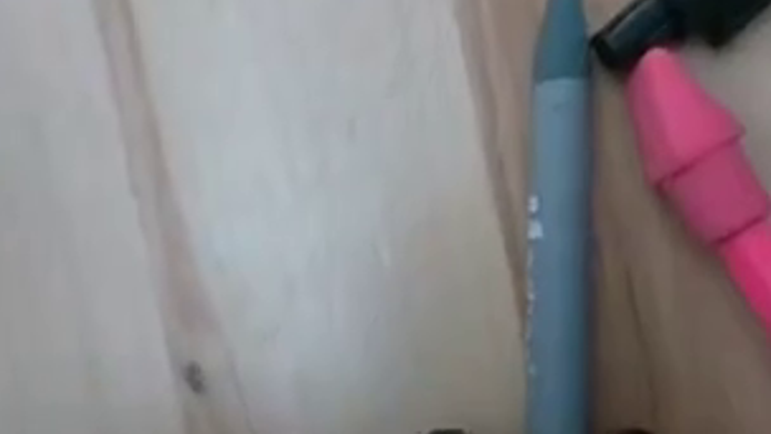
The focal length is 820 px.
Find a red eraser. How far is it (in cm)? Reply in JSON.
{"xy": [691, 130], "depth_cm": 9.0}
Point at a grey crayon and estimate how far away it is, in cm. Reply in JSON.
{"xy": [559, 173], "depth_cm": 9.1}
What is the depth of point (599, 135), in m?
0.09
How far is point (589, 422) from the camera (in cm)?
9.5
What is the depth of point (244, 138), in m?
0.09
